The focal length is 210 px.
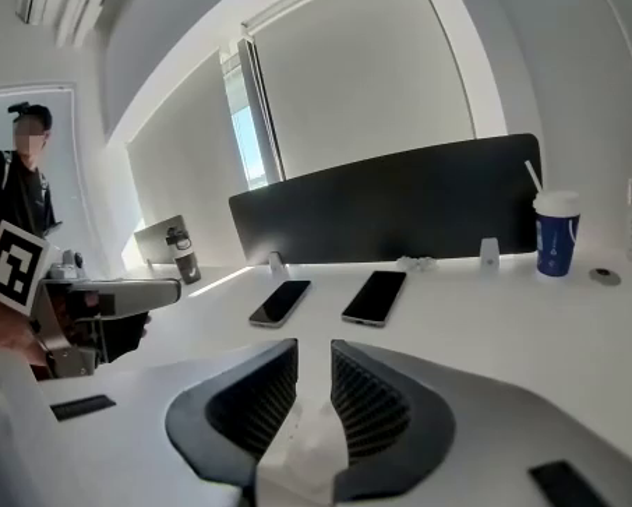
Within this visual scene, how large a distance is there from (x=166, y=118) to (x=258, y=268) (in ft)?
3.68

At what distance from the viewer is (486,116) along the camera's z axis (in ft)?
1.31

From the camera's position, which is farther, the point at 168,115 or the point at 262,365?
the point at 168,115

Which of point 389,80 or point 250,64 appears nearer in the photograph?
point 389,80

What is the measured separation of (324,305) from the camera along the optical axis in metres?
0.41

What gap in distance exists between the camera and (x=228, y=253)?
104.3 centimetres

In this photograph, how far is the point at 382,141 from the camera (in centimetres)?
62.3

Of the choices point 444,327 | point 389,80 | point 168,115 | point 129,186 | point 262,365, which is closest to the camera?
point 262,365

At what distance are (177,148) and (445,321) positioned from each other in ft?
4.51

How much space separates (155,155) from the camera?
1094 millimetres

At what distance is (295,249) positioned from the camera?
595mm

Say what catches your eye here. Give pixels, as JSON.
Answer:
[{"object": "white scrap", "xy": [302, 451]}]

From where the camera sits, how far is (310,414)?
20.7cm

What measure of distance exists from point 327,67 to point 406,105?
0.32 m

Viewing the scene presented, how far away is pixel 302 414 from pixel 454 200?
0.44 meters

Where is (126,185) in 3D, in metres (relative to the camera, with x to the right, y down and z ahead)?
(-1.597, -0.543, 1.339)

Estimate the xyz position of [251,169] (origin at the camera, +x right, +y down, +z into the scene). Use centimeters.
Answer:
(-27.9, -36.0, 84.1)

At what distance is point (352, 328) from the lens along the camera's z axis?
328mm
